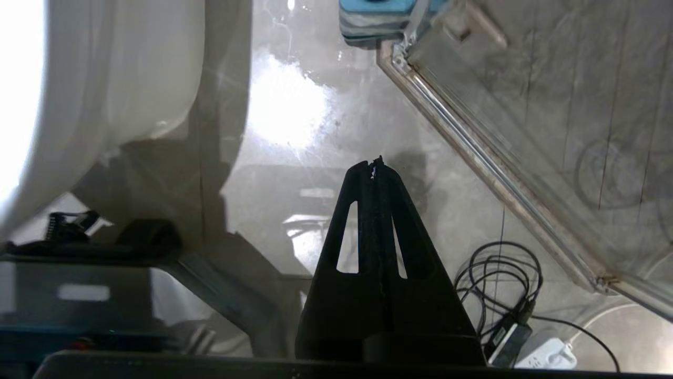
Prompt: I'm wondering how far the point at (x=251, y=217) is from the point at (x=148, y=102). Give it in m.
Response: 0.265 m

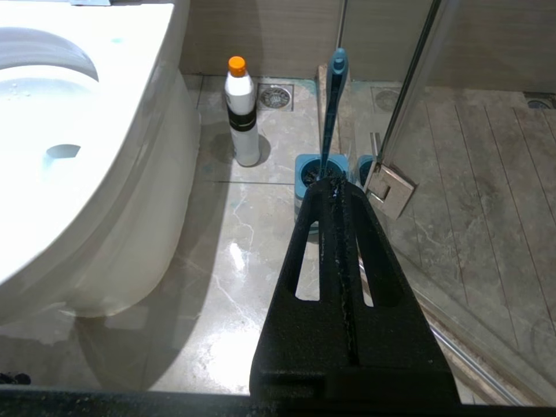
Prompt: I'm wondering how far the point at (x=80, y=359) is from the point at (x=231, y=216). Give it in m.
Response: 0.394 m

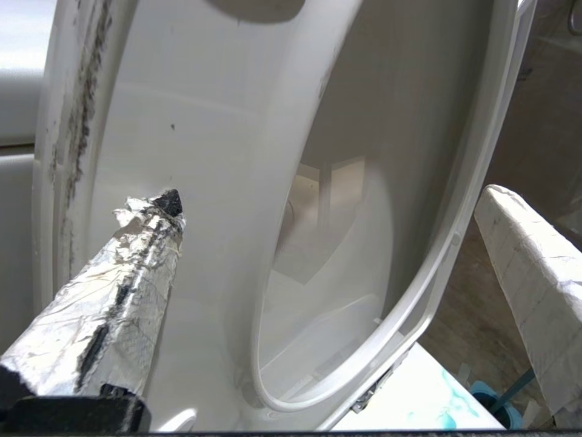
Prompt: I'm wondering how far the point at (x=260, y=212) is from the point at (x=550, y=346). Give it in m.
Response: 0.100 m

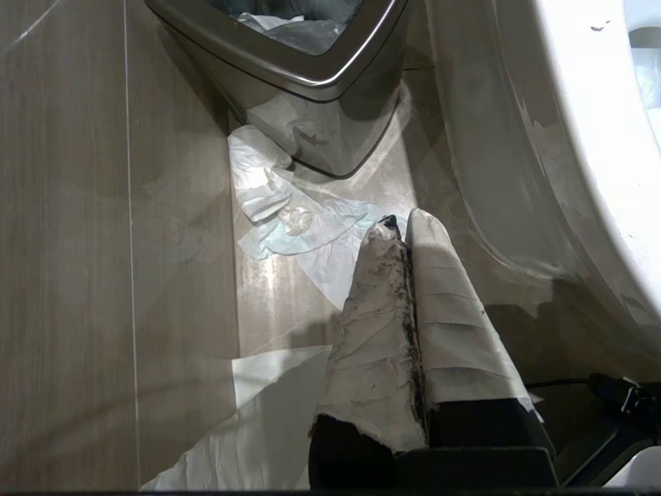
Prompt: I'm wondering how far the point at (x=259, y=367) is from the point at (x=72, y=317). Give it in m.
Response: 0.343 m

